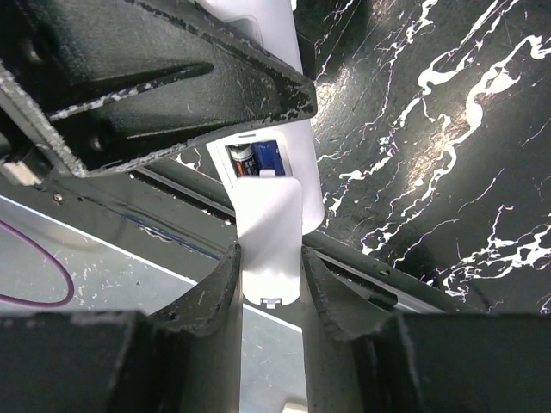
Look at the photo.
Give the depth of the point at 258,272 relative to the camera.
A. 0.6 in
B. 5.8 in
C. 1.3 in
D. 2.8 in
B
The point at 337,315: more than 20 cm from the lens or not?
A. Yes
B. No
B
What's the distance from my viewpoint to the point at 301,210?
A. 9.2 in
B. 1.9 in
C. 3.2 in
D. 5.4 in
D
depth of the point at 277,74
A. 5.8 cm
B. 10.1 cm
B
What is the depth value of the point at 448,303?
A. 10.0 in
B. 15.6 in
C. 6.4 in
B
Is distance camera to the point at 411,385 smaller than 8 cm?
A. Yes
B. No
A
